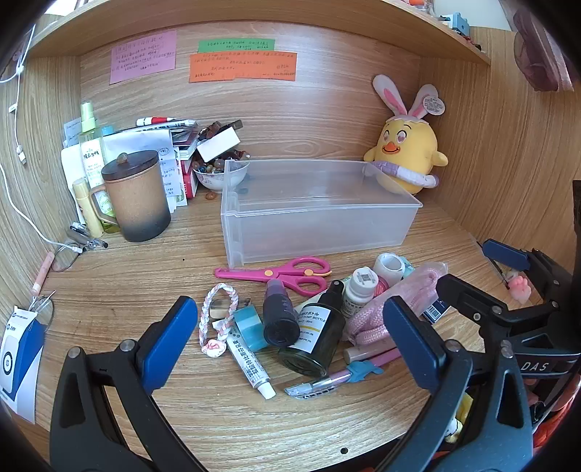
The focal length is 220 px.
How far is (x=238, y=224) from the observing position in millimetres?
220

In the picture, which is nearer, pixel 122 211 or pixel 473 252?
pixel 122 211

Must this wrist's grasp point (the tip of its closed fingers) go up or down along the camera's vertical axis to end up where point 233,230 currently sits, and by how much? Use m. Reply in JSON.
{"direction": "up", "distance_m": 0.039}

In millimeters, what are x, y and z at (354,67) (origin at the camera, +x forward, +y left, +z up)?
(373, -140, 366)

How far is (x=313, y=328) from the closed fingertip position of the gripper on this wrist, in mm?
48

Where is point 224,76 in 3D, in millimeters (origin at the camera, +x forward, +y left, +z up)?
(336, 127, 304)

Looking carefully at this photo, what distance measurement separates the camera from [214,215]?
344 millimetres

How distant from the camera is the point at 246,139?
42.7 centimetres

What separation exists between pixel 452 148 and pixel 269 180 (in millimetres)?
401

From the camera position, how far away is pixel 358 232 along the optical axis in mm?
272

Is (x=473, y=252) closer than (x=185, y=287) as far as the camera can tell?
No

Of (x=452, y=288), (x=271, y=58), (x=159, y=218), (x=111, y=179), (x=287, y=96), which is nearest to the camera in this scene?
(x=452, y=288)

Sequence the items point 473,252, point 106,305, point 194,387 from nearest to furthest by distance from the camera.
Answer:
point 194,387
point 106,305
point 473,252

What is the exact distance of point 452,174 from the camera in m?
0.38

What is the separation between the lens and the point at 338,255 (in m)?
0.29

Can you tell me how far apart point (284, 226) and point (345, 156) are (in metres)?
0.35

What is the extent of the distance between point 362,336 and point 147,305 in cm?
21.8

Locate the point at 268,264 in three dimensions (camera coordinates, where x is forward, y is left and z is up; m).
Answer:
(0.267, 0.026, -0.036)

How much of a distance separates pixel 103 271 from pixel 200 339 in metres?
0.19

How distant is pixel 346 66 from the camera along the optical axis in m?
0.37

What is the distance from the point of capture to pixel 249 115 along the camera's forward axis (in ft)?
1.31

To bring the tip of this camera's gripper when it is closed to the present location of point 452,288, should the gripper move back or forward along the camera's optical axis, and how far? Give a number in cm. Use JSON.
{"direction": "back", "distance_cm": 1.9}

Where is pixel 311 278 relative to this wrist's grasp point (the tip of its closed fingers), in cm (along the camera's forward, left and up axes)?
(11.4, -2.3, -1.4)

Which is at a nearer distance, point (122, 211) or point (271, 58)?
point (122, 211)

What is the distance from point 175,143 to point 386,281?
0.36 m

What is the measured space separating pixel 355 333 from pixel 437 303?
0.14 metres

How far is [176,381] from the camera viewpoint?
141mm
